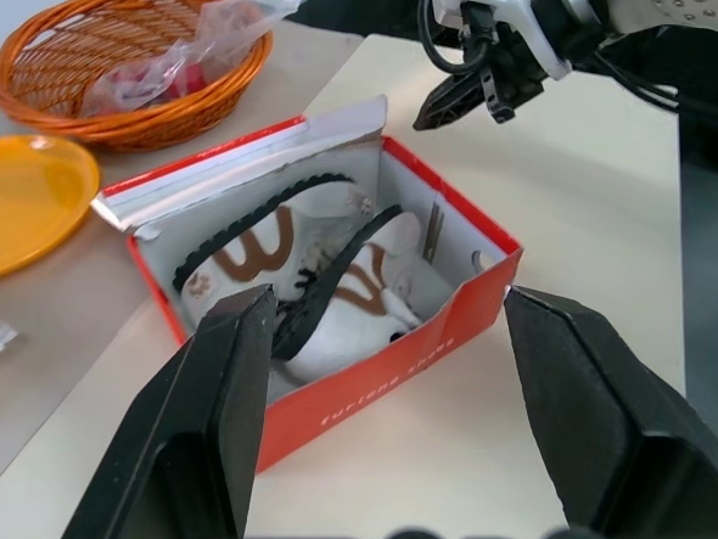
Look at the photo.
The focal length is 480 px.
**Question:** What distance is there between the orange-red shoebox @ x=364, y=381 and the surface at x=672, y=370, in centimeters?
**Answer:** approximately 19.7 cm

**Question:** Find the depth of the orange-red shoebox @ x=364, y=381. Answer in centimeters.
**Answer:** approximately 25.1 cm

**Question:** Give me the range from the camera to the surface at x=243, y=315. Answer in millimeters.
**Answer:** approximately 78 mm

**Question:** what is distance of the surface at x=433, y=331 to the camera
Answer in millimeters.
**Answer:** approximately 260 mm

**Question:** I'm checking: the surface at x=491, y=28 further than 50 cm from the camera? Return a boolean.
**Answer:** false

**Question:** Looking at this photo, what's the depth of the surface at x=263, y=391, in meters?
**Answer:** approximately 0.085 m

